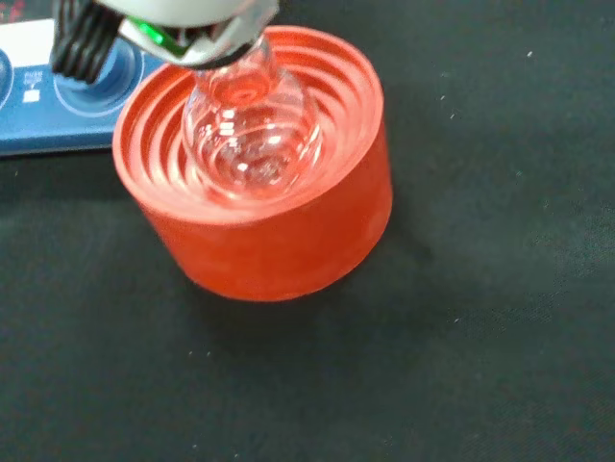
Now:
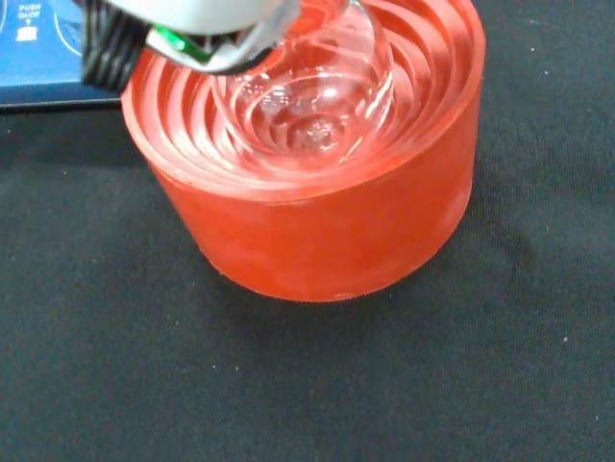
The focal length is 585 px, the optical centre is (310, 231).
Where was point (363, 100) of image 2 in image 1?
[301, 143]
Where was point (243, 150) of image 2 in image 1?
[209, 187]
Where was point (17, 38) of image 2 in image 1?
[23, 100]
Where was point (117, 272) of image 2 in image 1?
[111, 285]
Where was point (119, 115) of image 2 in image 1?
[109, 159]
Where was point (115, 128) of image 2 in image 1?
[106, 170]
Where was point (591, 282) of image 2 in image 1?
[477, 277]
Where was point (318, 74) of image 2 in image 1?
[265, 126]
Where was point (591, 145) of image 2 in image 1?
[482, 173]
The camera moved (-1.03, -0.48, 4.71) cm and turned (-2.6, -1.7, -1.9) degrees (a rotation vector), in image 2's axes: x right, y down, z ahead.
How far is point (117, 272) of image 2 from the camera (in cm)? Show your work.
Match in image 1: (111, 285)
Lens distortion: small
Without the rotation = (111, 285) rotated by (2.6, 1.7, 1.9) degrees = (130, 252)
Shift in y = 252 − 272 = -20 px
Pixels from centre = 252 − 231 = 21 px
Depth = (focal length × move down − pixels from centre × move ahead) ÷ shift = (585 × (-0.48) − 21 × 4.71) ÷ (-20) = (-280.8 − 98.91) ÷ (-20) = -379.71 ÷ (-20) = 19.0 cm
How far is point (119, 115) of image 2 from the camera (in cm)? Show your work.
Match in image 1: (109, 159)
Lens distortion: small
Without the rotation = (109, 159) rotated by (2.6, 1.7, 1.9) degrees = (130, 126)
Shift in x = 130 − 119 = 11 px
Pixels from centre = 130 − 310 = -180 px
Depth = (focal length × move right − pixels from centre × move ahead) ÷ shift = (585 × (-1.03) − (-180) × 4.71) ÷ 11 = (-602.55 − (-847.8)) ÷ 11 = 245.25 ÷ 11 = 22.3 cm
